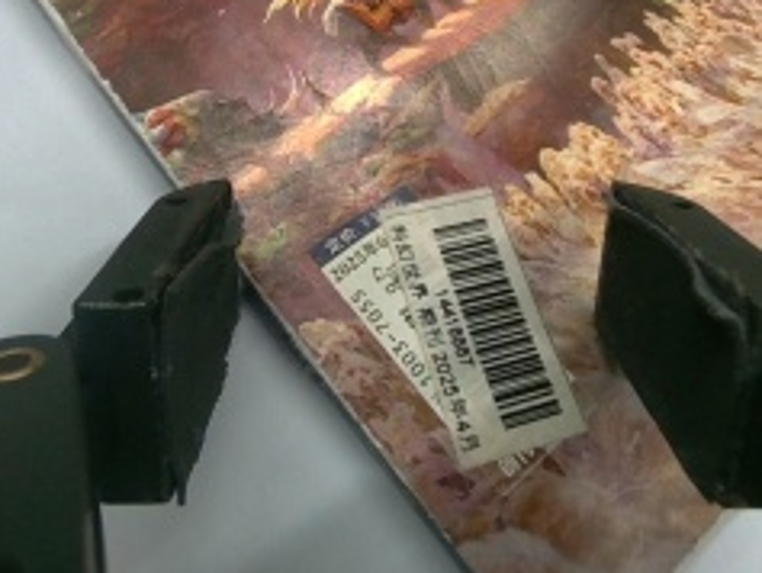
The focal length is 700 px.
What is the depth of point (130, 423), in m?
0.068
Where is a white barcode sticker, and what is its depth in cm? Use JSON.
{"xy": [461, 326], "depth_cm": 11.0}
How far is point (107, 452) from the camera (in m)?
0.069
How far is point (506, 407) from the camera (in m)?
0.105
